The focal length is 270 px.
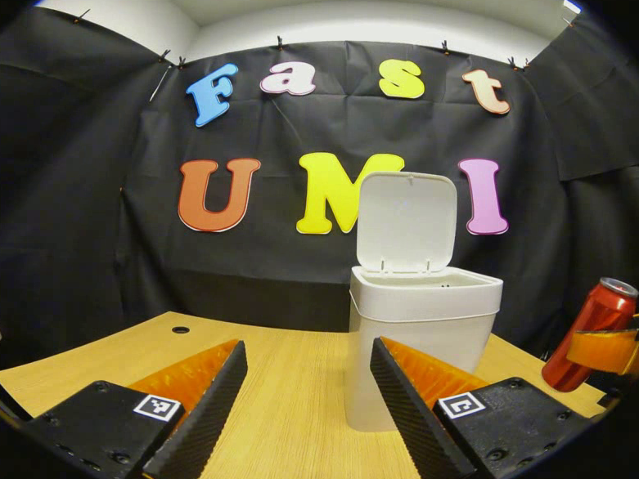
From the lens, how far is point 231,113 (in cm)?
88.6

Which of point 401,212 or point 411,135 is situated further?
point 411,135

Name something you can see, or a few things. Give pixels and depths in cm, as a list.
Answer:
- wooden desktop (282, 418): 32.7 cm
- white garbage bin (421, 336): 25.9 cm

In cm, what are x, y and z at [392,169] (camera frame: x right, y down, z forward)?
(25.3, -27.4, 85.2)

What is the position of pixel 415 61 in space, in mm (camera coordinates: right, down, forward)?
(446, -916, 868)

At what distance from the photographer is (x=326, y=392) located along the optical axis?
416mm

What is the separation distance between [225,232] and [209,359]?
786mm

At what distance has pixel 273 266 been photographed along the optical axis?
2.660 feet

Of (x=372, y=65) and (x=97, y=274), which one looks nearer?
(x=97, y=274)

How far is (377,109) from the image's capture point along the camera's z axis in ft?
2.877

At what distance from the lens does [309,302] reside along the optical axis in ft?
2.538

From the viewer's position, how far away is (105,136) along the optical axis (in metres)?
0.653

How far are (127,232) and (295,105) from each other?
2.802 ft

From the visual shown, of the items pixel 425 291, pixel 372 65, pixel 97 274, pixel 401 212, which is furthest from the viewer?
pixel 372 65

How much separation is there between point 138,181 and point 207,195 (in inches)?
11.73

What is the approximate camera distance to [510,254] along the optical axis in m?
0.741

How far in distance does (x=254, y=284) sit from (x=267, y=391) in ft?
1.445

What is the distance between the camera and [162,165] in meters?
0.831
